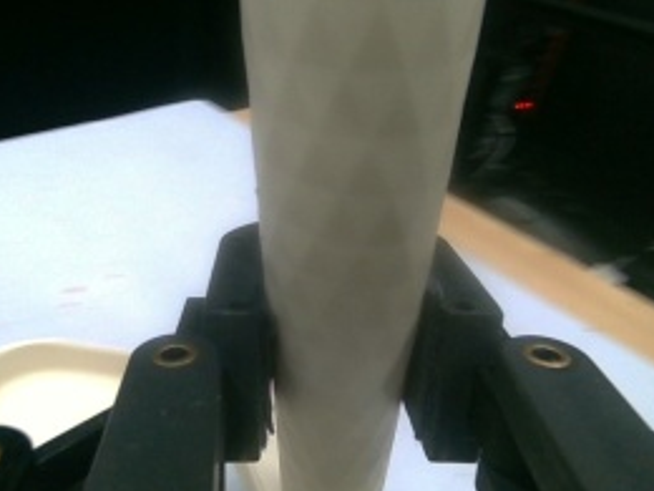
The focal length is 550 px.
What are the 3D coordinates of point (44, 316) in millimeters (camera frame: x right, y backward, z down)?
(-145, -269, 36)

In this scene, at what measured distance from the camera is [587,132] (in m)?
1.699

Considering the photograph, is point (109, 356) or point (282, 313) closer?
point (282, 313)

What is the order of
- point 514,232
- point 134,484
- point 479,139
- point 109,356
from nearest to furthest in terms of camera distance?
point 134,484 < point 109,356 < point 514,232 < point 479,139

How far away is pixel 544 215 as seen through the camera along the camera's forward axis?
1.876 metres

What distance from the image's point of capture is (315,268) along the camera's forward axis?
0.232 feet

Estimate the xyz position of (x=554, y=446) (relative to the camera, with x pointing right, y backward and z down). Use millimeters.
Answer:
(23, -57, 21)

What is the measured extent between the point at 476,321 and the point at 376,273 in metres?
0.017

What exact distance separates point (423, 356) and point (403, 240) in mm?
22

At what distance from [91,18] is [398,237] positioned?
1169 millimetres

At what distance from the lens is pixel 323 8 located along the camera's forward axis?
2.10 inches

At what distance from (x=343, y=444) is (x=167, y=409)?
3.8 cm

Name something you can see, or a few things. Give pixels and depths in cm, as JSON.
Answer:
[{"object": "upright white tube", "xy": [353, 205], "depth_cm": 6.5}]

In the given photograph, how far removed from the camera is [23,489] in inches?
2.14

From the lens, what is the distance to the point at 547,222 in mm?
1853

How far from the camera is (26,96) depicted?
39.82 inches

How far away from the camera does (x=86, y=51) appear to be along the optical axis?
1.063 m

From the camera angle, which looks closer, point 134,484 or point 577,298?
point 134,484
